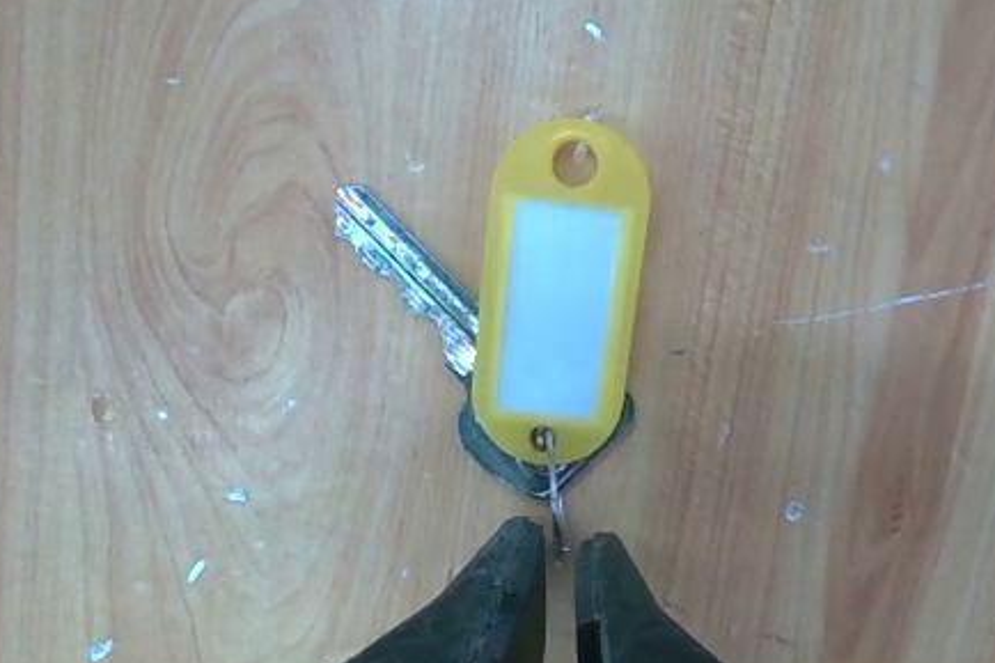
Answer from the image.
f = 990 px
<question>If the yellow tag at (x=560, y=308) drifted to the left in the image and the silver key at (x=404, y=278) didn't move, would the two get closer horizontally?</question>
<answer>yes</answer>
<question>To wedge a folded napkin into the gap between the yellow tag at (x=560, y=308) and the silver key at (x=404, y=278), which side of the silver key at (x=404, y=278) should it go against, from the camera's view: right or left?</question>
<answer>right</answer>
